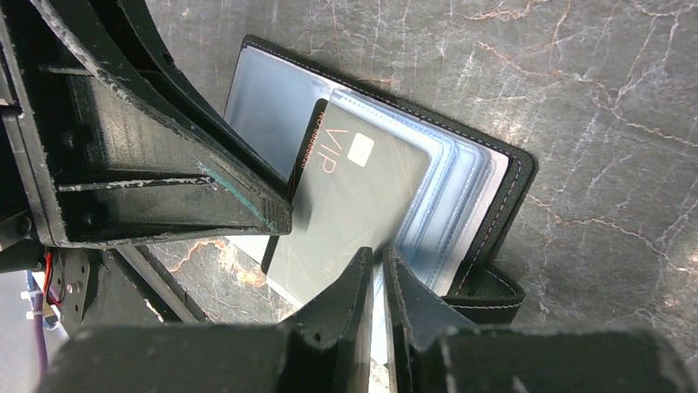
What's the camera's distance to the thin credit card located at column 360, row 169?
approx. 6.1 in
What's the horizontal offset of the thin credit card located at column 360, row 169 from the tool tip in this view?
left by 0.3 in
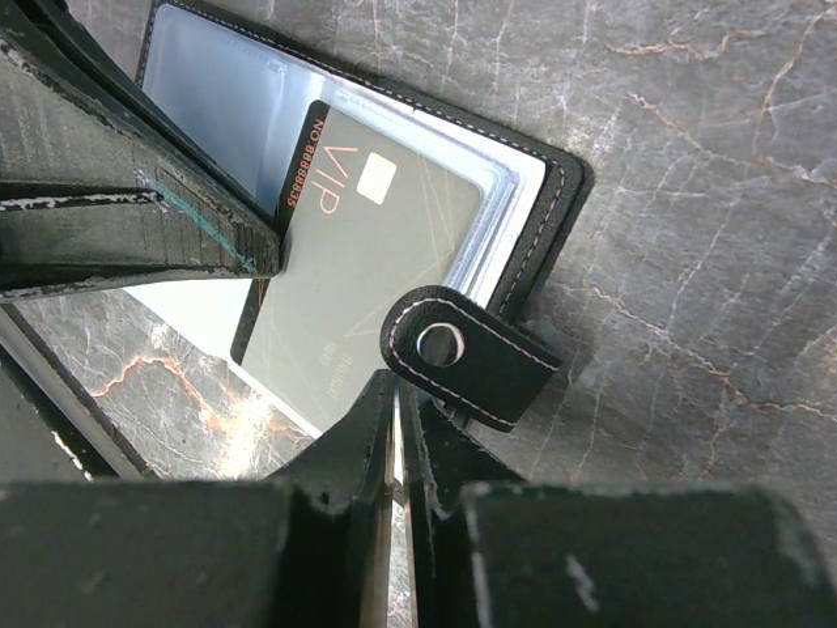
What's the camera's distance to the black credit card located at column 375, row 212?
approx. 5.7 in
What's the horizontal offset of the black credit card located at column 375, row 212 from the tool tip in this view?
left by 0.2 in
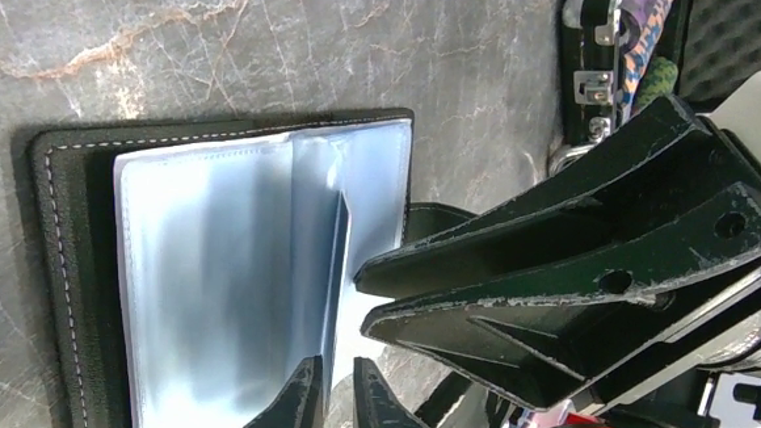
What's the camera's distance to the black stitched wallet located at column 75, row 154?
approx. 4.6 in
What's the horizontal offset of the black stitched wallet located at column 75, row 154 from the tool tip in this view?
left by 2.1 in
